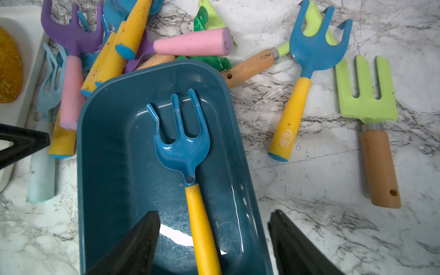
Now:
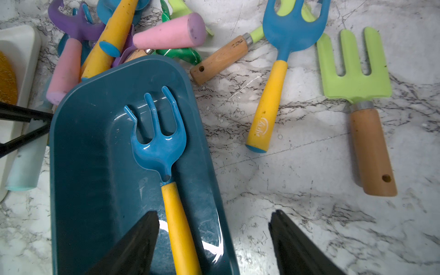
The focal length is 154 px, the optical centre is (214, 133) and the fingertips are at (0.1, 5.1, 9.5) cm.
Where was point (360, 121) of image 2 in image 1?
[372, 140]
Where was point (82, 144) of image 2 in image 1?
[105, 139]
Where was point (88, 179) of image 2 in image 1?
[109, 175]
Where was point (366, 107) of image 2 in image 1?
[377, 128]
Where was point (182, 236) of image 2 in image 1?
[206, 237]
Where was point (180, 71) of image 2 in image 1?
[218, 77]
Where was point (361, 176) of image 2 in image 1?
[369, 188]
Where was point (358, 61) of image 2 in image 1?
[370, 86]
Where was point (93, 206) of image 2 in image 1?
[113, 203]
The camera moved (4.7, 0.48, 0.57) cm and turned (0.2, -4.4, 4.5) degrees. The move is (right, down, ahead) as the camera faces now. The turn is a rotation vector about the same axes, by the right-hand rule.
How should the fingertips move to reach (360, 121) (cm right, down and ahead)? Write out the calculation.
Same point in image 1: (372, 140)
Lens distortion: small
With the camera's turn undone = (372, 140) rotated by (-0.2, 4.4, -4.5) degrees = (398, 127)
Disparity in x = 398 - 360 = 38 px
Pixels from centre = 398 - 214 = 184 px
Depth = (focal length · move right - pixels from centre · move ahead) / disparity = (154 · 4.7 - 184 · 0.57) / 38 = (723.8 - 104.88) / 38 = 618.92 / 38 = 16.3 cm
Right of the camera = (x - centre x) · depth / focal length = (360 - 214) · 16.3 / 154 = 15.5 cm
Down from the camera = (y - centre y) · depth / focal length = (121 - 133) · 16.3 / 154 = -1.3 cm
Offset = (right, down, depth) - fingertips = (15.5, -1.3, 16.3) - (0.1, 5.1, 9.5) = (15.4, -6.4, 6.8) cm
Between the fingers? no
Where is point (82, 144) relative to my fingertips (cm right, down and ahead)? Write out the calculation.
Same point in image 1: (105, 139)
Lens distortion: small
With the camera's turn undone = (105, 139) rotated by (-0.2, 4.4, -4.5) degrees = (123, 147)
Disparity in x = 123 - 82 = 41 px
Pixels from centre = 123 - 214 = -91 px
Depth = (focal length · move right - pixels from centre · move ahead) / disparity = (154 · 4.7 - (-91) · 0.57) / 41 = (723.8 - (-51.87)) / 41 = 775.67 / 41 = 18.9 cm
Right of the camera = (x - centre x) · depth / focal length = (82 - 214) · 18.9 / 154 = -16.2 cm
Down from the camera = (y - centre y) · depth / focal length = (144 - 133) · 18.9 / 154 = 1.3 cm
Offset = (right, down, depth) - fingertips = (-16.2, 1.3, 18.9) - (0.1, 5.1, 9.5) = (-16.3, -3.8, 9.4) cm
Between the fingers? no
